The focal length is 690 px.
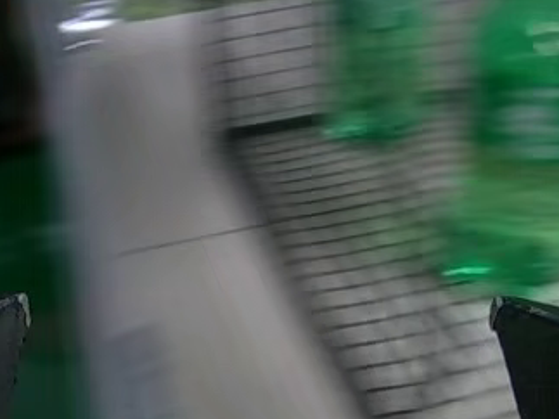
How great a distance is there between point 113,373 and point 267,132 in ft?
0.921

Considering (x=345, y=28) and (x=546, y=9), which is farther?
(x=345, y=28)

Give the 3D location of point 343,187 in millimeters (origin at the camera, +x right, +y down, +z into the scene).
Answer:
(34, -11, 380)

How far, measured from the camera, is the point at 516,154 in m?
0.256

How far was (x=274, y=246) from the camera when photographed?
1.093ft

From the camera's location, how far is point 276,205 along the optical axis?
1.198 feet

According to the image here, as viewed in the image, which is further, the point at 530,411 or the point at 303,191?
the point at 303,191

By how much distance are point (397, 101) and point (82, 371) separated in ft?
0.935

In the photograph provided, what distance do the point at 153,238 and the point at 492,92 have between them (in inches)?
6.80

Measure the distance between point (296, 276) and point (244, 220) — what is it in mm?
55

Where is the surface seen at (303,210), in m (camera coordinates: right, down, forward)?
(0.012, 0.001, 0.361)

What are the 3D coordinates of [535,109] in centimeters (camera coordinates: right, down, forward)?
(8.6, -3.4, 24.7)

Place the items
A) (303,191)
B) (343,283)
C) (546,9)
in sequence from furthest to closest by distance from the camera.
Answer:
(303,191) → (343,283) → (546,9)

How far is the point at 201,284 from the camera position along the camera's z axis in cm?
30.8

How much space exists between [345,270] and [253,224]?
0.192ft

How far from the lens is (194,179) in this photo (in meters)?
0.388

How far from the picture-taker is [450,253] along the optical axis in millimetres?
294

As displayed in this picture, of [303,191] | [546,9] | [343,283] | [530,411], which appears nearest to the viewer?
[530,411]

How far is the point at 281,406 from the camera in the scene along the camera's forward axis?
24.5 centimetres

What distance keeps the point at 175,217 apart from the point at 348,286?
0.336ft

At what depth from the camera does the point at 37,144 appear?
0.930 ft

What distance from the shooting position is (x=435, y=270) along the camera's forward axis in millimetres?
305
